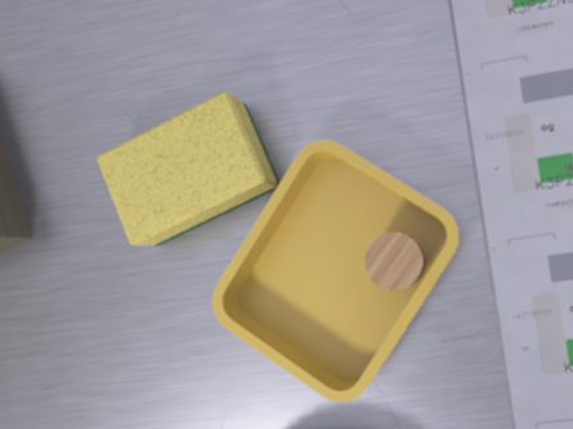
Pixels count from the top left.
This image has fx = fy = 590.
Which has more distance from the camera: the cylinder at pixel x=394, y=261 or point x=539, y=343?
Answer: point x=539, y=343
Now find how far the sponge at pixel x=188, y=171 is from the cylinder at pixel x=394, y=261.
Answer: 128 millimetres
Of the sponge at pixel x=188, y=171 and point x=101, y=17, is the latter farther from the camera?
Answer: yes
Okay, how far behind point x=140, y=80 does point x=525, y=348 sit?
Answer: 683 millimetres
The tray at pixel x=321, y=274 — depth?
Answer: 345 millimetres
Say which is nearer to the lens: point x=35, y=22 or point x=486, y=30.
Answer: point x=35, y=22
